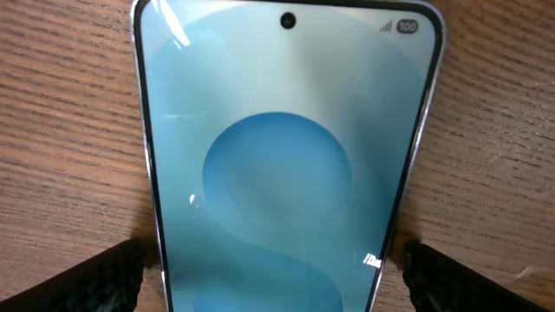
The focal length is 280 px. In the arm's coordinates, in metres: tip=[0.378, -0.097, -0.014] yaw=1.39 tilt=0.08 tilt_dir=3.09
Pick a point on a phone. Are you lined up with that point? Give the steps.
Phone: pixel (286, 83)
Spot straight below the gripper: (275, 256)
Error right in the image ≈ 0.003 m
Error up in the image ≈ 0.057 m
Image right, in the arm's axes = (cos(yaw), sin(yaw)) = (cos(1.39), sin(1.39)) = (0.180, 0.984)
Image up, in the arm's axes = (-sin(yaw), cos(yaw)) = (-0.984, 0.180)
Move = error right × image right + error up × image up = 0.003 × (0.180, 0.984) + 0.057 × (-0.984, 0.180) = (-0.056, 0.013) m
Target = tip + move = (0.378, -0.097) + (-0.056, 0.013) = (0.322, -0.084) m
Distance to move = √((-0.056)² + 0.013²) = 0.057 m
Lined up (within 0.02 m)? 0.057 ≥ 0.02, so no
